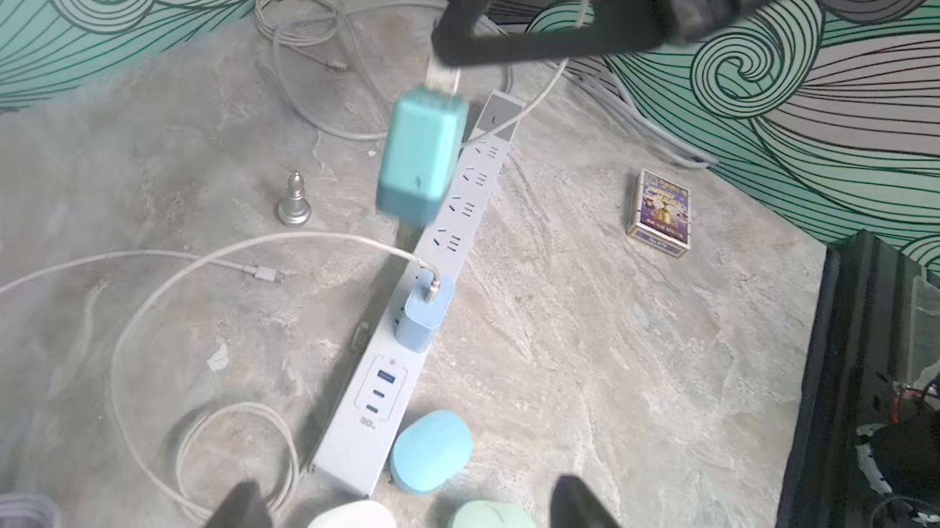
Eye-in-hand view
To grasp the teal charger at 423,136, what opening width is needed in mm? Number only.
27
